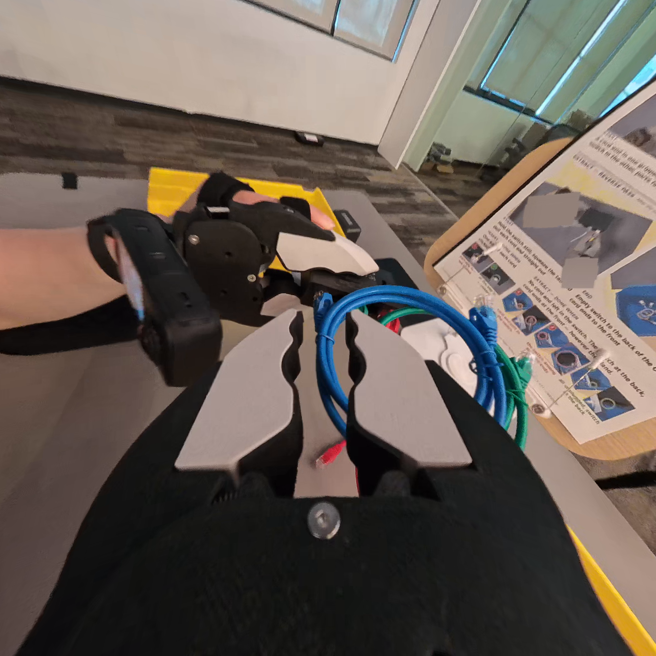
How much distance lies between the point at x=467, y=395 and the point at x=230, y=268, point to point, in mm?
About 161 millimetres apart.
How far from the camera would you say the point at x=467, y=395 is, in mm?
82 millimetres from the camera.
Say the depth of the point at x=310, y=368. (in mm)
425 millimetres from the camera.
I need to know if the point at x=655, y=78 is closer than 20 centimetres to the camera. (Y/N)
N
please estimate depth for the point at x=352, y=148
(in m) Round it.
About 3.06 metres.
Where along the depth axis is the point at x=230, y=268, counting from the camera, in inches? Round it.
Depth: 7 inches.
